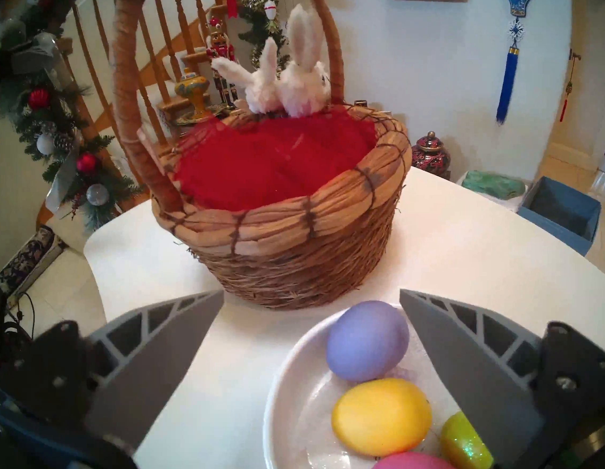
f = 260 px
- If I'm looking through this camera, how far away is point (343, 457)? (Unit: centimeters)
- ~13.9 centimeters.
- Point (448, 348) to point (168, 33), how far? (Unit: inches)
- ~59.8 inches.
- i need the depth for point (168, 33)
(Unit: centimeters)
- ~103.2 centimeters.
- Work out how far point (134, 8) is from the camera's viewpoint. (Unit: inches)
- ~3.9 inches.
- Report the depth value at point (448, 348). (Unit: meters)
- ~0.075 meters.
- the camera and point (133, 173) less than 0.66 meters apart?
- No.
